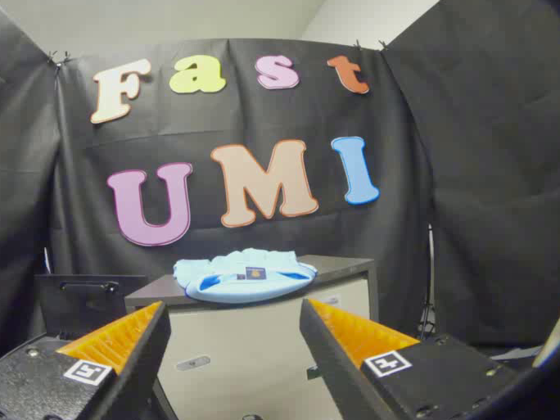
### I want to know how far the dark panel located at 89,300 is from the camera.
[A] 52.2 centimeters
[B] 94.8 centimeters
[A]

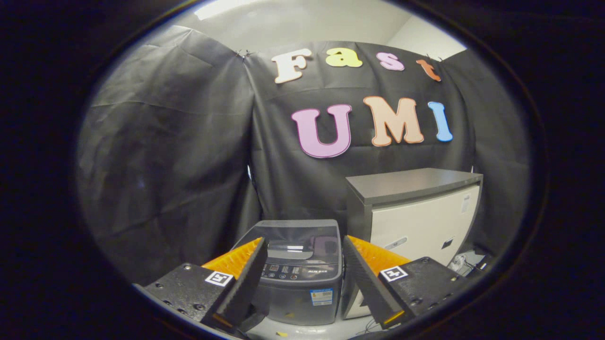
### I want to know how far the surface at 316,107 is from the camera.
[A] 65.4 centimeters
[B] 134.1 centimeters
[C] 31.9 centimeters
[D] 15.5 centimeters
[A]

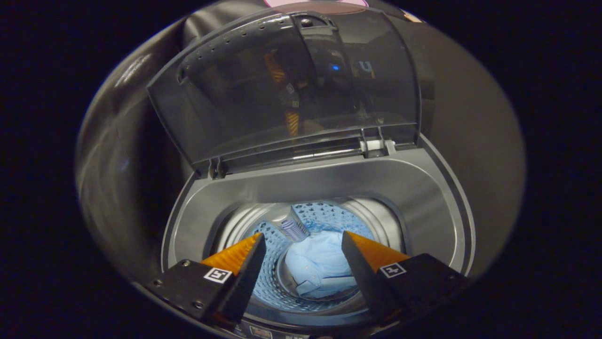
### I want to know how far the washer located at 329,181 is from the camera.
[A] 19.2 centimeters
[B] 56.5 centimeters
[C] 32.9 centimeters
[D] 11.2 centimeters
[A]

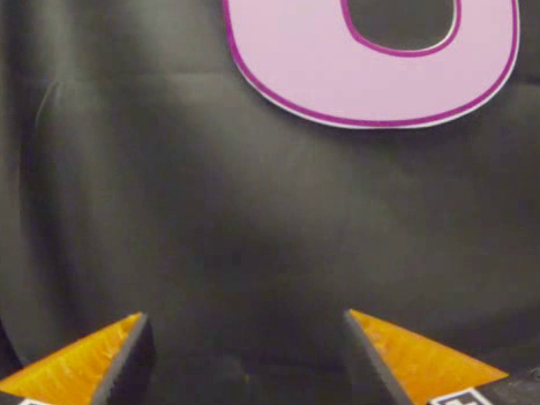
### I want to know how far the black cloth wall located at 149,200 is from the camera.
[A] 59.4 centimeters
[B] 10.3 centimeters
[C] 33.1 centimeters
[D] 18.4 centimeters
[C]

